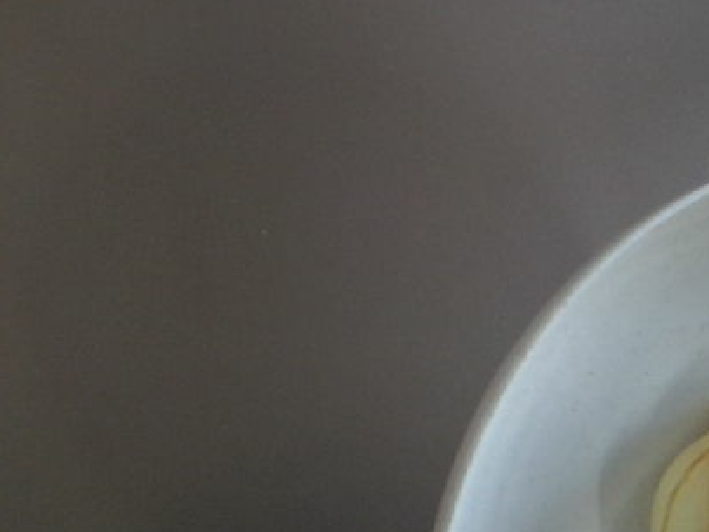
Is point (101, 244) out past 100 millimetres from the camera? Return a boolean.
true
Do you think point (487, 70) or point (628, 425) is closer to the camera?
Should be point (628, 425).
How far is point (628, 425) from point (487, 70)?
Approximately 195 millimetres.
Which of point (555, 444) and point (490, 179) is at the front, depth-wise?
Pretty sure it's point (555, 444).
